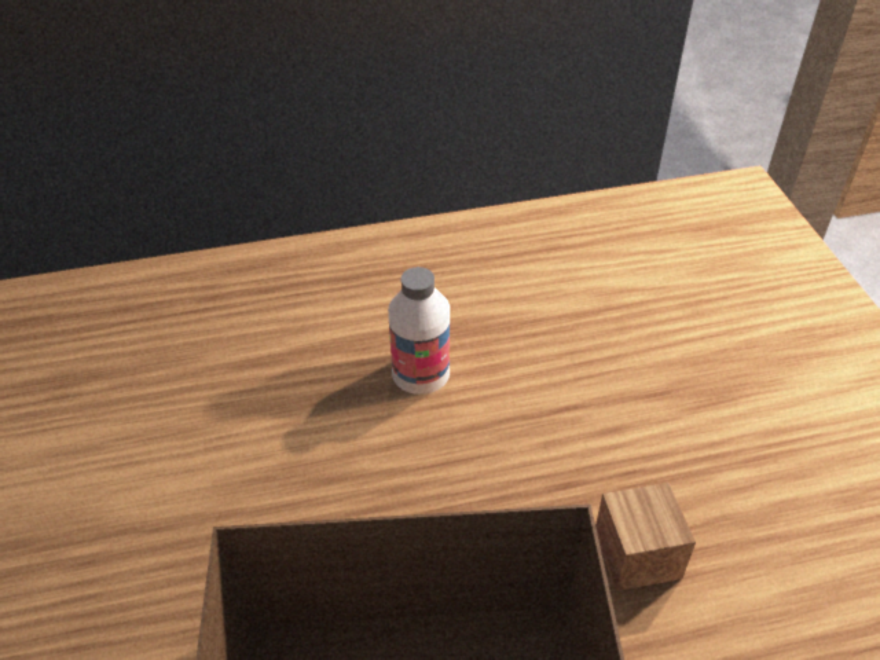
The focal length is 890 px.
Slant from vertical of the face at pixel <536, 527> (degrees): 0
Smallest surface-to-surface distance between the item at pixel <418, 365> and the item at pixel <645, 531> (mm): 206
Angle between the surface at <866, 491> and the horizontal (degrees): 0
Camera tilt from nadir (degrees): 44
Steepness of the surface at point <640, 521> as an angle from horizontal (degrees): 0
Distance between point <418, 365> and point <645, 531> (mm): 260
